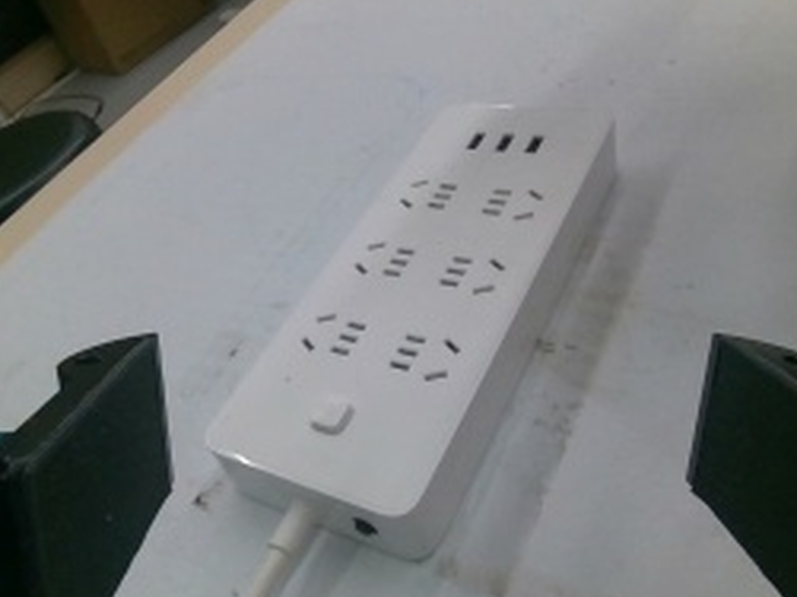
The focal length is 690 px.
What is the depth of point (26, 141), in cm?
114.3
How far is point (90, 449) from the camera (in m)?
0.081
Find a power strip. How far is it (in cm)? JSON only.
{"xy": [357, 420], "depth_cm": 23.1}
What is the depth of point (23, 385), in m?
0.342
